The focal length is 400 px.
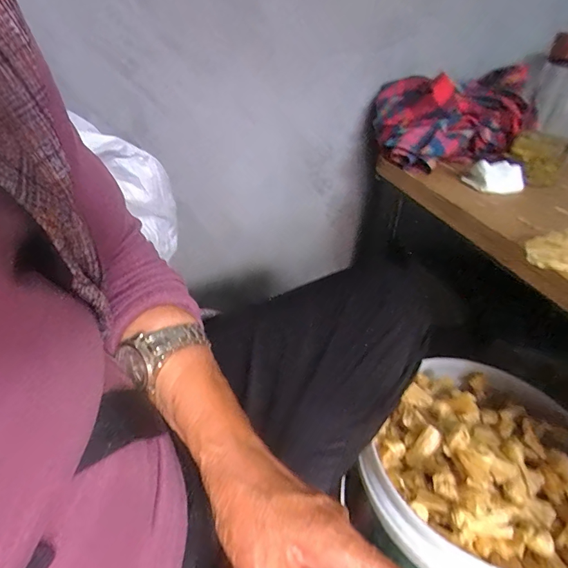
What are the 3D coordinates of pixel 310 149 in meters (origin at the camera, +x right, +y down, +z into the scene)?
(0.047, -0.235, 0.693)

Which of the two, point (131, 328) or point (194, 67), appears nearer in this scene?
point (131, 328)

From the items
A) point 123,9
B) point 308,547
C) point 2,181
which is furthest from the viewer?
point 123,9

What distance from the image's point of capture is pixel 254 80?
0.634m

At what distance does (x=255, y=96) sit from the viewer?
25.40 inches

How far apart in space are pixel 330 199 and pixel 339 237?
7.1cm

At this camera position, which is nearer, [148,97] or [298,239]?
[148,97]

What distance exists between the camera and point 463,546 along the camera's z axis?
36.1cm

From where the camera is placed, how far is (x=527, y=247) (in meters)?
0.385

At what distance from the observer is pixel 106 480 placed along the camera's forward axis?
189mm

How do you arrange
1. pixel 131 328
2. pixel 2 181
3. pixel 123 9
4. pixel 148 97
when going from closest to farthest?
pixel 2 181 → pixel 131 328 → pixel 123 9 → pixel 148 97

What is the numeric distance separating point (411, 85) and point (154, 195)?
0.408m

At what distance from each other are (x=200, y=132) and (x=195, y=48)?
120 mm

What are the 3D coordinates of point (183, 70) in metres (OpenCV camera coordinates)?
(-0.148, -0.315, 0.587)

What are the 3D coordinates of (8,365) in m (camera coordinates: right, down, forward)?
(-0.099, 0.029, 0.143)

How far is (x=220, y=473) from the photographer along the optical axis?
0.238 meters

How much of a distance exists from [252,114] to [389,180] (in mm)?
252

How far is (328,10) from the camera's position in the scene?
1.961ft

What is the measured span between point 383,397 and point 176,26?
0.559 m

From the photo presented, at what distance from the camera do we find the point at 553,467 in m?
0.424

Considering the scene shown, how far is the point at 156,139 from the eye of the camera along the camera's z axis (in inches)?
25.06

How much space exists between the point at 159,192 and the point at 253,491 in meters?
0.394

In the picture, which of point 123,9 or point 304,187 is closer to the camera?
point 123,9
